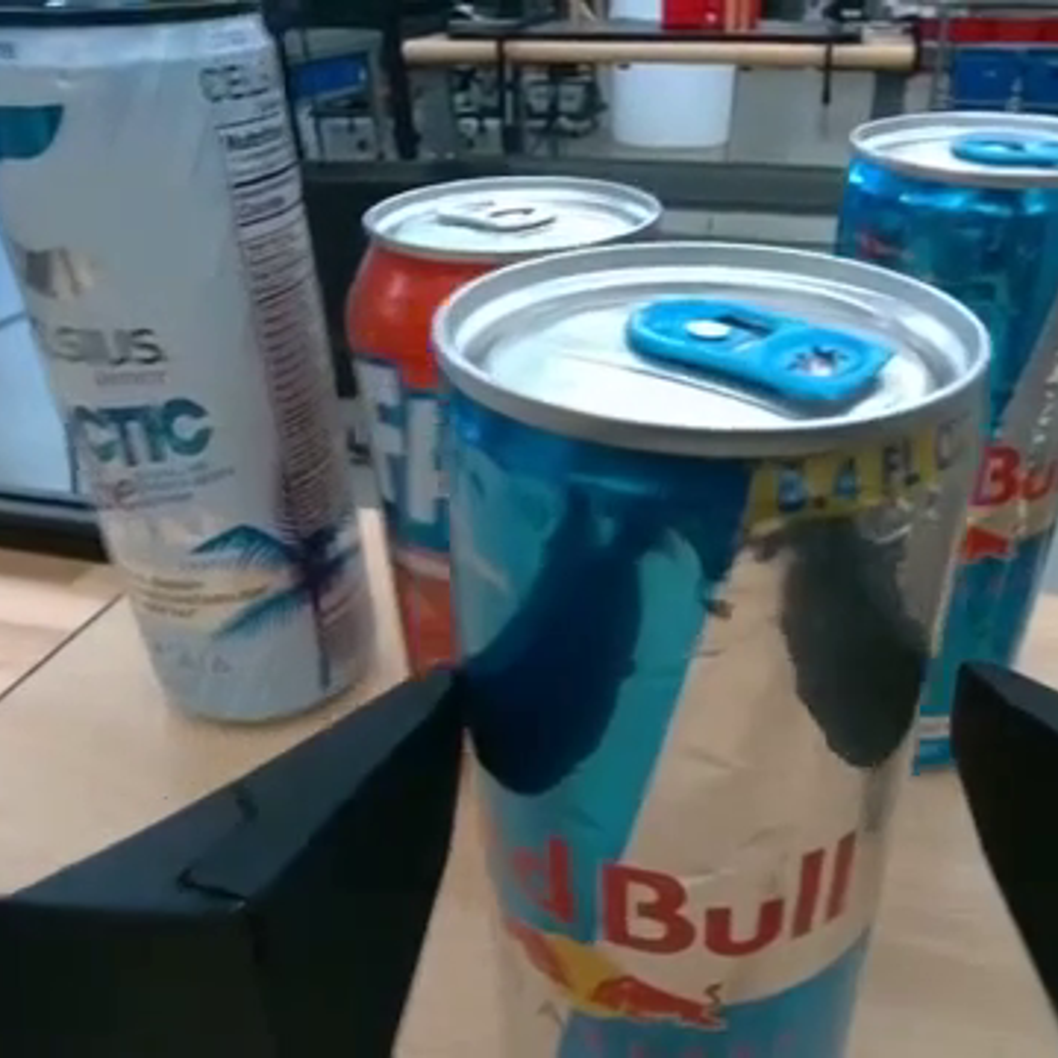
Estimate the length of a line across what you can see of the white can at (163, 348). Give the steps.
Actual size ≈ 5.5 cm
Edges: (52, 381), (319, 303)
Apparent size = √((319 − 52)² + (381 − 303)²) = 278 px
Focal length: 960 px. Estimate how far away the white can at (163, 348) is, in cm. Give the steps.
Depth = focal length × actual size ÷ apparent size = 960 × 5.5 ÷ 278 = 19.0 cm
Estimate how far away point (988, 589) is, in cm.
19.6
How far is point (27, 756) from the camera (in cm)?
22.9
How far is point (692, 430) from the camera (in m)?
0.07
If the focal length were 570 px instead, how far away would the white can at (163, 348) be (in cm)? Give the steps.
Depth = focal length × actual size ÷ apparent size = 570 × 5.5 ÷ 278 = 11.3 cm
